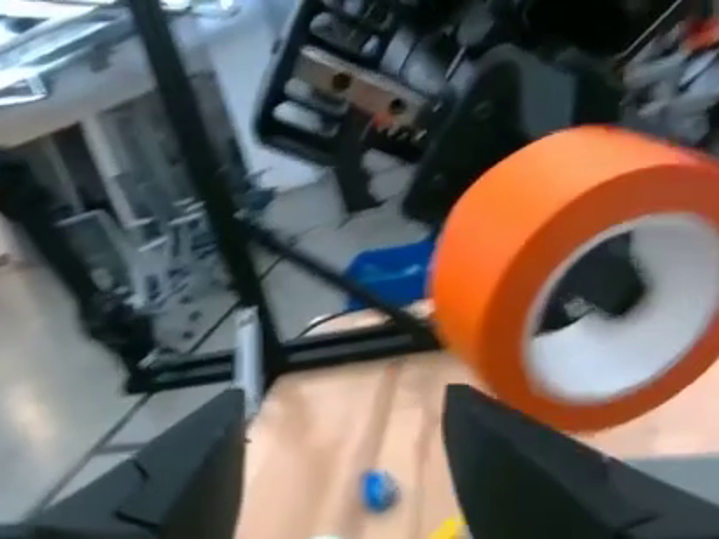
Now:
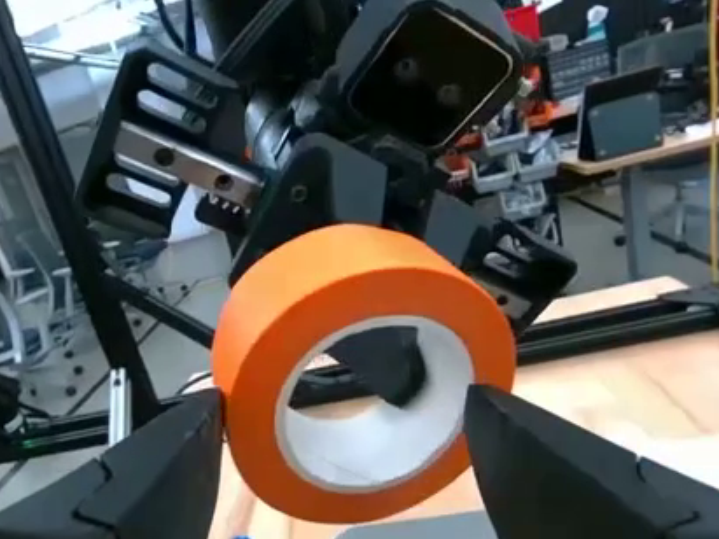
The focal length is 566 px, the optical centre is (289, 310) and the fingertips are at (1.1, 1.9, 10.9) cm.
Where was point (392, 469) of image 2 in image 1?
[619, 382]
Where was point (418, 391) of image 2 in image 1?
[640, 301]
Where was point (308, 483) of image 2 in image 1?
[541, 398]
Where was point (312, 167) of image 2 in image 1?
[500, 81]
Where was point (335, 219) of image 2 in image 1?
[529, 134]
